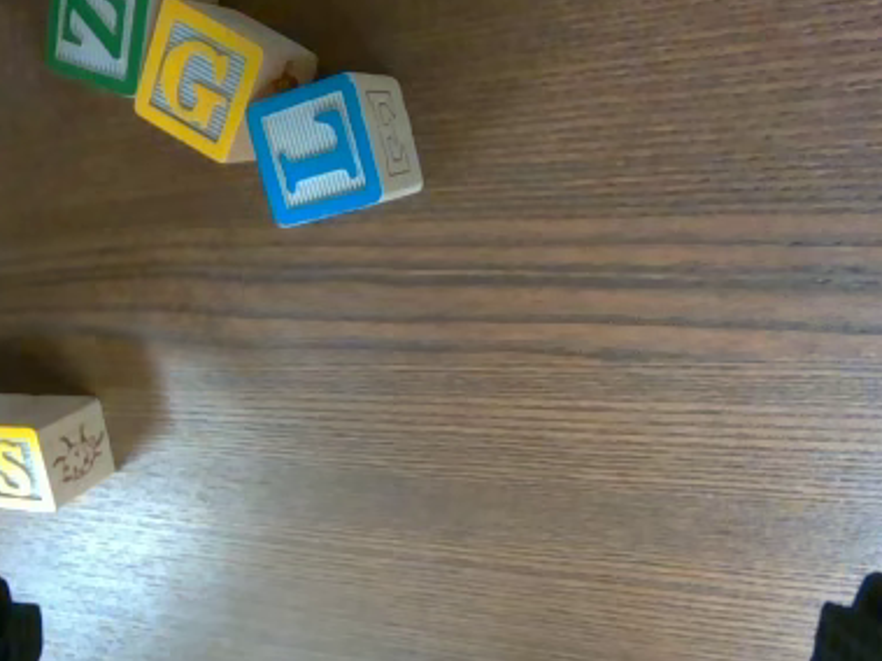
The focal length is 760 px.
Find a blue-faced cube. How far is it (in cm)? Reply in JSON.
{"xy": [333, 136], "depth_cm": 17.6}
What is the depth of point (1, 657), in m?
0.085
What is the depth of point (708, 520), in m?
0.201
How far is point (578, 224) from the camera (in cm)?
19.2
